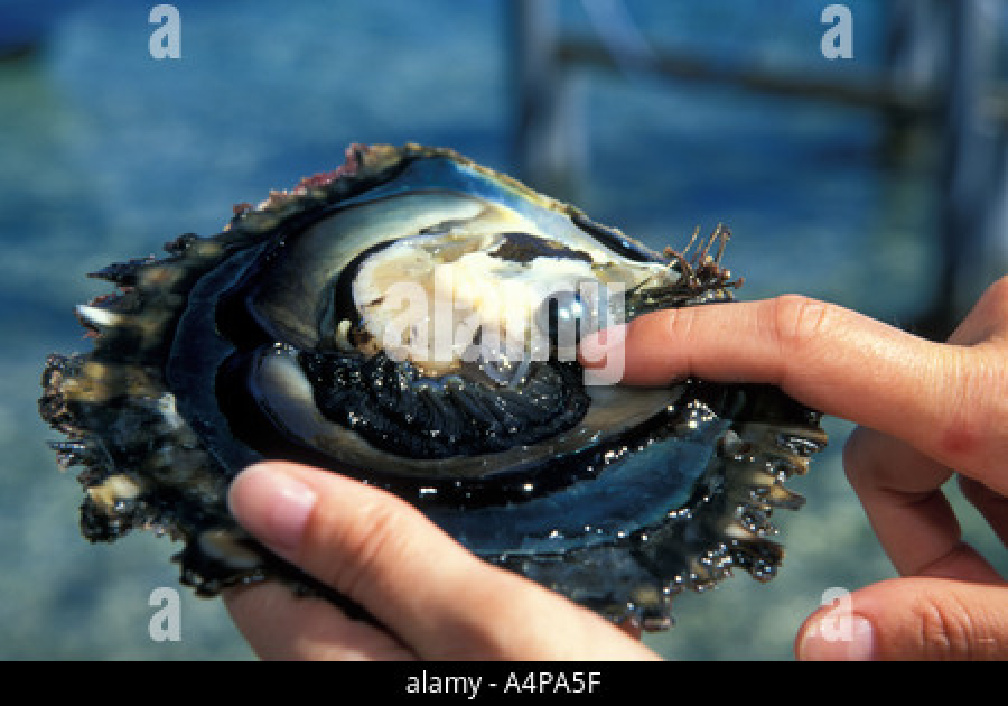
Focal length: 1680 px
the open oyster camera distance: 32.1 cm
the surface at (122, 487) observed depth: 29.2 cm
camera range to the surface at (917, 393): 31.5 cm
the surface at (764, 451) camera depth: 31.4 cm
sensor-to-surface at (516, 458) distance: 31.1 cm
